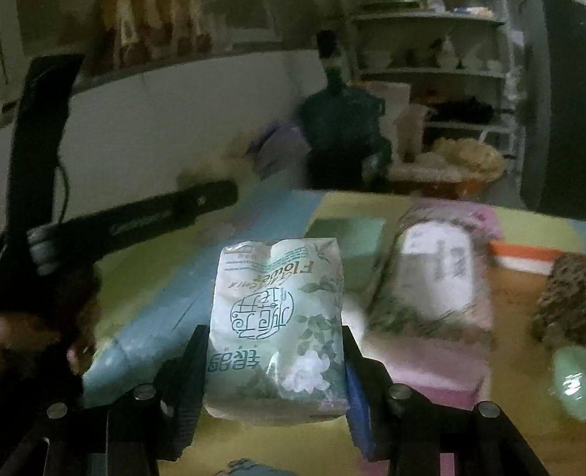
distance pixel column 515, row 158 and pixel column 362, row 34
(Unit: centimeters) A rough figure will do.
127

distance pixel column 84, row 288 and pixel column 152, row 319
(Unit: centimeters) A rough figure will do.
17

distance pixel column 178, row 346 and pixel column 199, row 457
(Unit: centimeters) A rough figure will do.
11

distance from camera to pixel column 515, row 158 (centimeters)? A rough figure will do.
153

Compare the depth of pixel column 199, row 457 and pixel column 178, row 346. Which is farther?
pixel column 178, row 346

